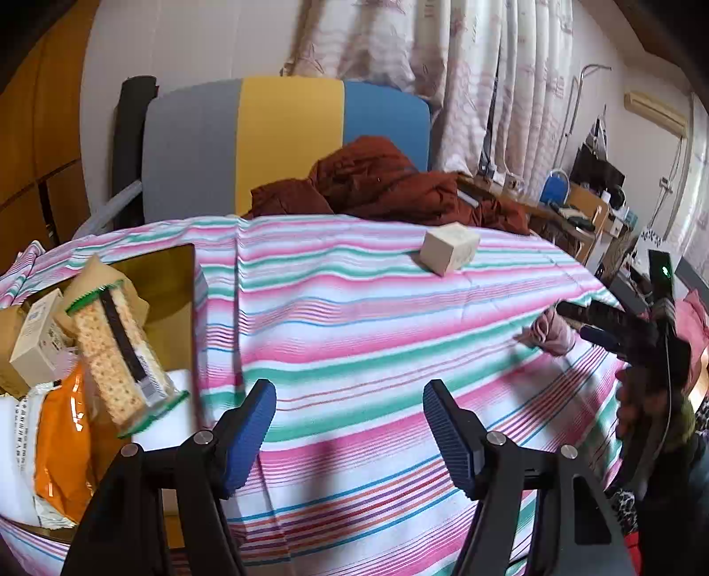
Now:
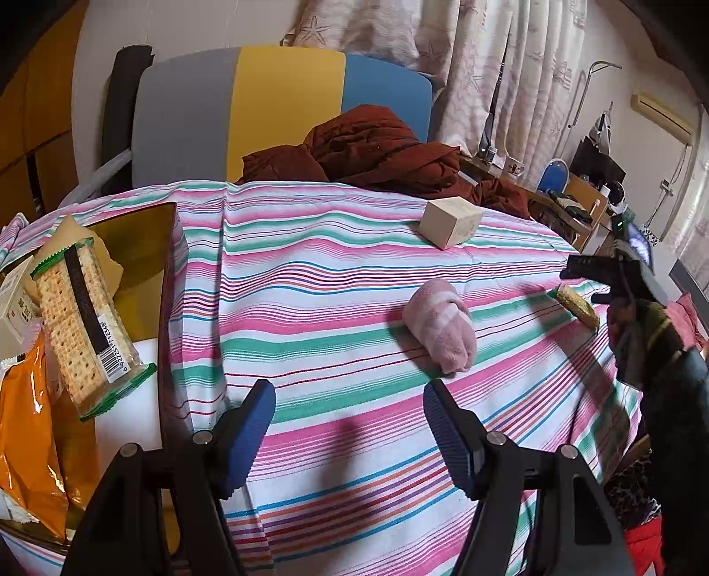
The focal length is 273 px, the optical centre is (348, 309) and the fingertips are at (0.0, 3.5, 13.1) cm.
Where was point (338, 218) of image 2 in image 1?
[343, 252]
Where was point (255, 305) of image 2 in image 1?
[270, 338]
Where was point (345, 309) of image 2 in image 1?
[351, 338]
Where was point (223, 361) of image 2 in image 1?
[245, 387]
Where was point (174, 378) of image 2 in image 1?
[203, 403]
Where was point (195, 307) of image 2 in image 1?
[217, 340]
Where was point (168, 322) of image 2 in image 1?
[197, 354]
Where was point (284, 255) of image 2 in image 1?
[295, 291]
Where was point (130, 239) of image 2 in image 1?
[152, 276]
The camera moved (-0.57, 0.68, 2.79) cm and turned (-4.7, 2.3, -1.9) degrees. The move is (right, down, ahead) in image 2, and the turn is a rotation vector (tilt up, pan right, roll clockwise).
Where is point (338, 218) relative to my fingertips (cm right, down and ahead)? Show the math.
Match in image 1: (343, 252)
Lens distortion: too large to triangulate
Estimated depth ≈ 31.8 cm
Right of the camera ≈ -1.2 cm
Down from the camera ≈ -11.0 cm
Offset = (right, down, depth) − fingertips = (-1.2, -11.0, 31.8) − (0.0, 3.5, 13.1) = (-1.2, -14.5, 18.7) cm
If I closed now, would that point be between the fingertips? no
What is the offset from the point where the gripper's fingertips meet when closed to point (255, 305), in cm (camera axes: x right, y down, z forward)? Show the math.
Match in image 1: (270, 338)
Lens distortion: small
With the camera's turn undone = (270, 338) rotated by (4.7, -2.3, 1.9) degrees = (258, 313)
Shift in y = 313 − 305 = 8 px, too small to triangulate
Estimated depth ≈ 18.7 cm
Right of the camera ≈ -6.7 cm
Down from the camera ≈ -0.3 cm
Offset = (right, down, depth) − fingertips = (-6.7, -0.3, 18.7) − (0.0, 3.5, 13.1) = (-6.7, -3.8, 5.6) cm
If I closed now, would that point be between the fingertips? no
